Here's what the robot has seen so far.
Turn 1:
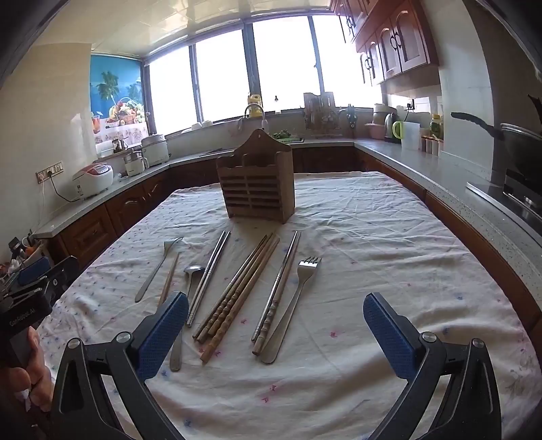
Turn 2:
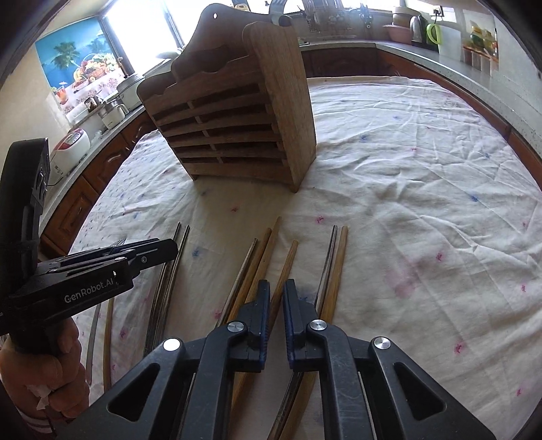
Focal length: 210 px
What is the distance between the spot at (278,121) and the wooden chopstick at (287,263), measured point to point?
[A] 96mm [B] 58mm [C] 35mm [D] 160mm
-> [A]
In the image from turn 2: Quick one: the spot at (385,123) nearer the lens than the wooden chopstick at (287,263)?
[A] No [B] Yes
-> [A]
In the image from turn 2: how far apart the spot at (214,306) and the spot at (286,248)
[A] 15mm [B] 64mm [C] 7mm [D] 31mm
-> [B]
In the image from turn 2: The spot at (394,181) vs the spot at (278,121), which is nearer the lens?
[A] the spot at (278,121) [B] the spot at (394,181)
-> [A]
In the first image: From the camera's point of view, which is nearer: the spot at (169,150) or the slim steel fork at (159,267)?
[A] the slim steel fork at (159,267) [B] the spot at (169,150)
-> [A]
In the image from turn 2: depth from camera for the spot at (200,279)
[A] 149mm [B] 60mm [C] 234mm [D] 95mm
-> [A]
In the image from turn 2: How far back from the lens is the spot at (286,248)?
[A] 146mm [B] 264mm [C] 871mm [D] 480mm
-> [A]
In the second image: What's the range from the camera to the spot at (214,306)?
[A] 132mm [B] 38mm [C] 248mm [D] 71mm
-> [A]
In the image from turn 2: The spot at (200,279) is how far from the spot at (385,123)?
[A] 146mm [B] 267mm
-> [B]
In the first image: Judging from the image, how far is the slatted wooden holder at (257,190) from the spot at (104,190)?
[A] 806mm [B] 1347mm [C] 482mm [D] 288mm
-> [B]
